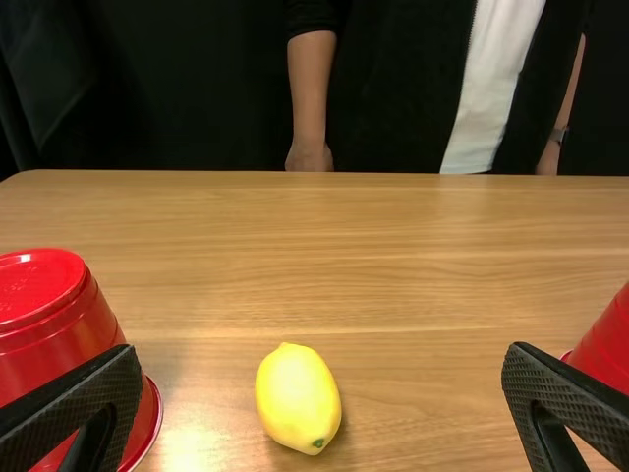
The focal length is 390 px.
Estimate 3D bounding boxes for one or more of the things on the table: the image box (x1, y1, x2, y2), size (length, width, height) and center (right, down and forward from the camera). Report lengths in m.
- yellow lemon: [256, 343, 341, 455]; [0.056, 0.044, 0.045]; [-0.010, 0.102, 0.228] m

